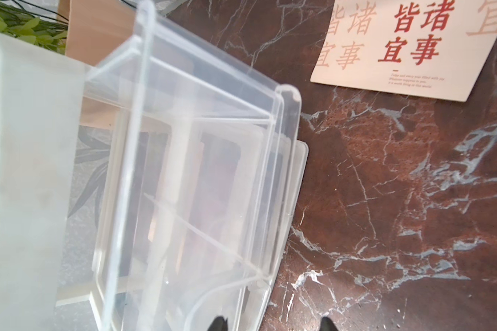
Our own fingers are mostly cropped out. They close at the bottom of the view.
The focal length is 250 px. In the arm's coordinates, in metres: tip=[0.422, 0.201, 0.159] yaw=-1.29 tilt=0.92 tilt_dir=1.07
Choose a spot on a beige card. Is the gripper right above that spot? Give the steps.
Beige card: at (416, 21)
Spot straight below the gripper: (395, 272)
Error right in the image ~ 0.029 m
Error up in the image ~ 0.191 m
Image right, in the arm's axes = (cos(yaw), sin(yaw)) = (cos(-1.29), sin(-1.29)) = (0.277, -0.961)
Image up, in the arm's axes = (-sin(yaw), cos(yaw)) = (0.961, 0.277)
Move = error right * image right + error up * image up = 0.029 * (0.277, -0.961) + 0.191 * (0.961, 0.277) = (0.192, 0.025) m
Goal = tip + move = (0.422, 0.201) + (0.192, 0.025) = (0.614, 0.226) m
Length of the move = sqrt(0.192**2 + 0.025**2) = 0.194 m
Lined up (within 0.02 m)? 0.194 >= 0.02, so no
